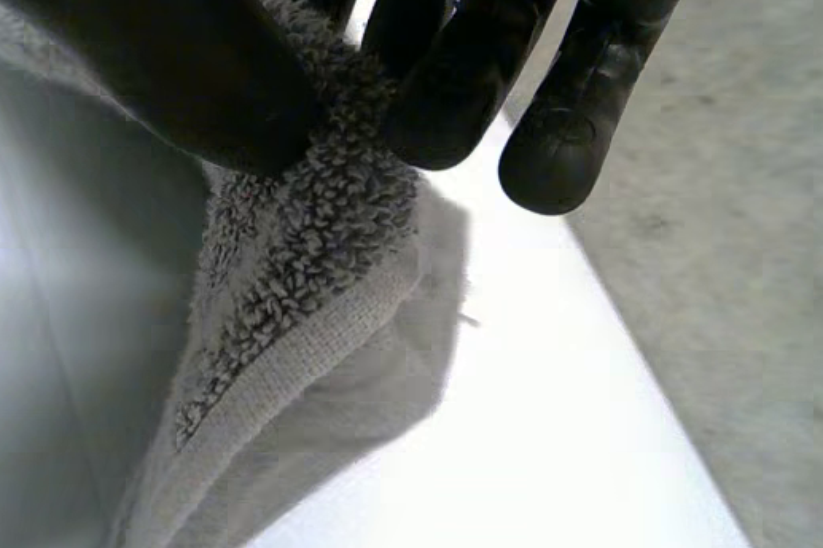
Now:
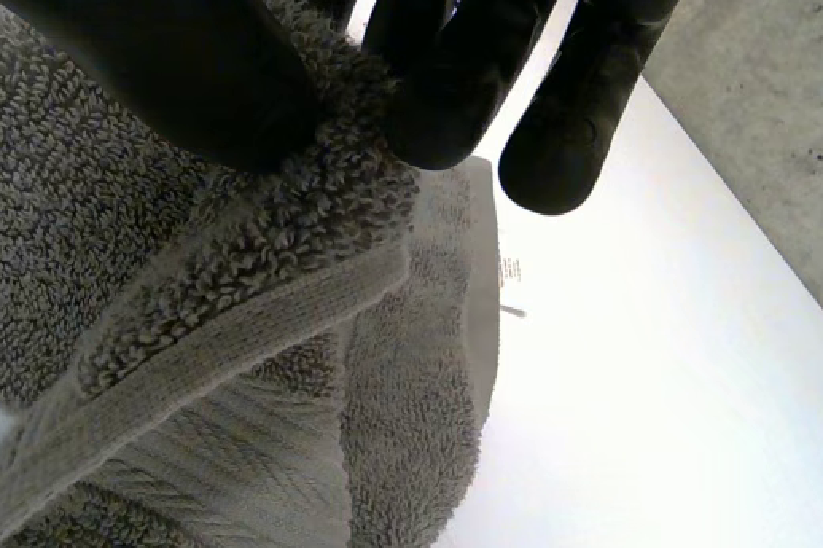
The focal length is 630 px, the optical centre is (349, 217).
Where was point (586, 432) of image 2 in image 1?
[370, 525]
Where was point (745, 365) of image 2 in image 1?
[565, 434]
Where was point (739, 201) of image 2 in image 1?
[586, 257]
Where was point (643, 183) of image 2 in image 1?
[490, 235]
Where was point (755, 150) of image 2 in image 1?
[605, 209]
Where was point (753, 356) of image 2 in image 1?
[575, 423]
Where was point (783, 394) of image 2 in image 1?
[600, 464]
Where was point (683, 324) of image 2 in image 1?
[506, 390]
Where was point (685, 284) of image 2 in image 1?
[516, 346]
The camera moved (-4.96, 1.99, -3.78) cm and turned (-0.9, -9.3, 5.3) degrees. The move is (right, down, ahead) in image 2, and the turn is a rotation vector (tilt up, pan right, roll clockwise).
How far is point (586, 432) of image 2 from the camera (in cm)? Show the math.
In image 1: (370, 525)
Lens distortion: small
Without the rotation = (370, 525) rotated by (0.9, 9.3, -5.3) degrees = (502, 512)
Shift in x = 502 − 586 = -84 px
Pixels from centre = 502 − 349 = 153 px
Depth = (focal length × move right − pixels from centre × move ahead) ÷ shift = (630 × (-4.96) − 153 × (-3.78)) ÷ (-84) = (-3124.8 − (-578.34)) ÷ (-84) = -2546.46 ÷ (-84) = 30.3 cm
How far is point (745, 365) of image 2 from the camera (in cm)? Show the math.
In image 1: (565, 434)
Lens distortion: small
Without the rotation = (565, 434) rotated by (0.9, 9.3, -5.3) degrees = (706, 412)
Shift in y = 412 − 365 = 47 px
Pixels from centre = 412 − 217 = 195 px
Depth = (focal length × move down − pixels from centre × move ahead) ÷ shift = (630 × 1.99 − 195 × (-3.78)) ÷ 47 = (1253.7 − (-737.1)) ÷ 47 = 1990.8 ÷ 47 = 42.4 cm
